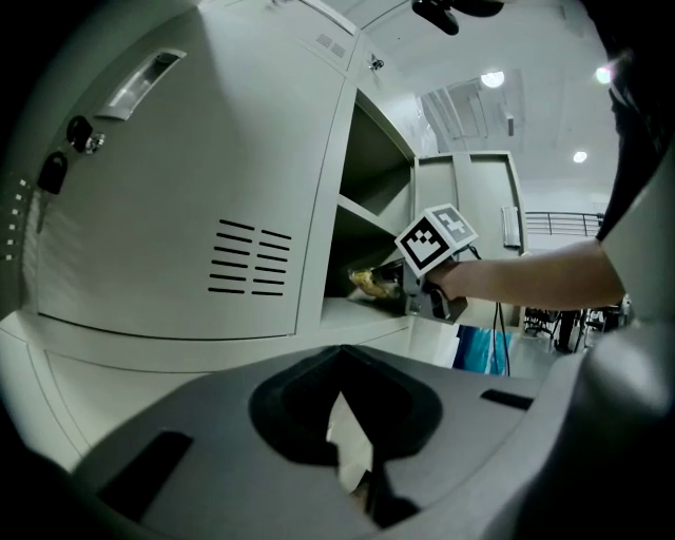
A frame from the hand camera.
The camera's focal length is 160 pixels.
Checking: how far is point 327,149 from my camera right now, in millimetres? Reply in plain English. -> The depth of point 327,149 is 170 mm.
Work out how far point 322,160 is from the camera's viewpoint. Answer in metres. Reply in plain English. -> From the lens, point 322,160 is about 0.167 m away.
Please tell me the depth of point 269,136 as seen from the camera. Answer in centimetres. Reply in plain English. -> The distance between the lens and point 269,136 is 12.4 cm.
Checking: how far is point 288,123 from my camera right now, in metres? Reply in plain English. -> Along the camera's viewing axis, point 288,123 is 0.133 m out.
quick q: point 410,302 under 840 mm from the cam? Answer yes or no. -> Yes.
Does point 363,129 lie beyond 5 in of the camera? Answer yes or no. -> Yes.
